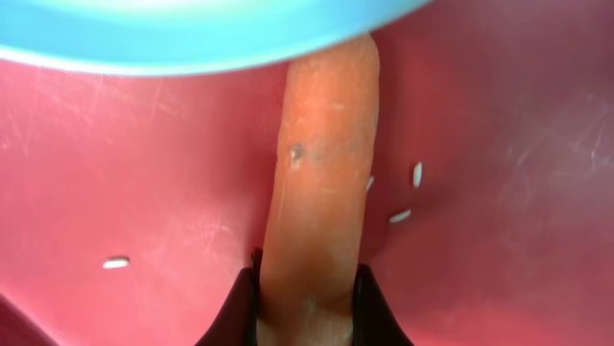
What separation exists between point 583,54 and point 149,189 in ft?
0.395

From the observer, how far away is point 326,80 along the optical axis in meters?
0.069

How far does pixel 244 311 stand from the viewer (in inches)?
2.61

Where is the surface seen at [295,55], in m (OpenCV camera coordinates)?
(-0.003, -0.026, 0.068)

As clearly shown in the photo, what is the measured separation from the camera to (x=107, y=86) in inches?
2.87

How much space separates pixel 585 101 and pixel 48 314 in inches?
6.97

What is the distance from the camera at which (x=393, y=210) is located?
0.314ft

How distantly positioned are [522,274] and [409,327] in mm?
46

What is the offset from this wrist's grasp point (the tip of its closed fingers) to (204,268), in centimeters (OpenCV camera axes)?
(-3.2, -0.3, 0.4)

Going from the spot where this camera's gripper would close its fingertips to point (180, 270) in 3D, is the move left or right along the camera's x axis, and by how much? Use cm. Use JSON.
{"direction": "left", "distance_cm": 4.0}

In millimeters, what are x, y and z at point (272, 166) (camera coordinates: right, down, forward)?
(-10, -2, 86)

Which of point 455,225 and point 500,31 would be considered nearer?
point 500,31

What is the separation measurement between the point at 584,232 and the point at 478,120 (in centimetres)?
6.4

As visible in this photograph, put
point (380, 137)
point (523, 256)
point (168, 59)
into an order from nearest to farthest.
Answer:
point (168, 59), point (380, 137), point (523, 256)

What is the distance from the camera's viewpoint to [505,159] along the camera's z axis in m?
0.091

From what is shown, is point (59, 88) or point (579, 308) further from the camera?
point (579, 308)

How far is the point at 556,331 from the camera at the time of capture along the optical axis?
132 mm

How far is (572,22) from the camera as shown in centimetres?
7.6

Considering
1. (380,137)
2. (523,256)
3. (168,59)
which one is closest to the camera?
(168,59)

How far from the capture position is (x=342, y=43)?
0.225 feet

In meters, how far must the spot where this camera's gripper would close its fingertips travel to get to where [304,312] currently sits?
0.019

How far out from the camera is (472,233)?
10.3 centimetres

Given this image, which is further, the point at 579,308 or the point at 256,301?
the point at 579,308

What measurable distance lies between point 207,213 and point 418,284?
7.8cm

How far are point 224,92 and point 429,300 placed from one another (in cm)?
10.2

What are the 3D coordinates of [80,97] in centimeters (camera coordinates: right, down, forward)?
(-5.4, -1.8, 7.3)

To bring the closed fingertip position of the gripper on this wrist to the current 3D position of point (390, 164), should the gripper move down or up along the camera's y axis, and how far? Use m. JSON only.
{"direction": "up", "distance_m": 0.036}
